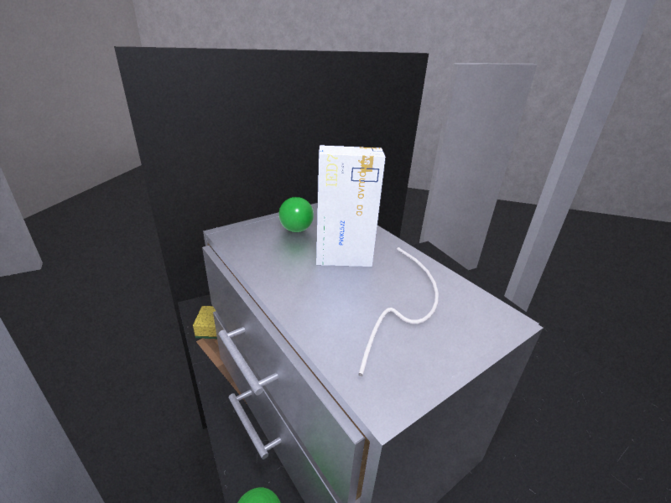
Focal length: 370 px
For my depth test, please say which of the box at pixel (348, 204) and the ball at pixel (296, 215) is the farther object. the ball
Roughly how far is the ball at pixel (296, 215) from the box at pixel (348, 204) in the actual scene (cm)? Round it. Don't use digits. thirteen centimetres
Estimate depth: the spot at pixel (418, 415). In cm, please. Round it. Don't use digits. thirty-six centimetres
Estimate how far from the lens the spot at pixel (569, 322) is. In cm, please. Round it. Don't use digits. two hundred eleven centimetres
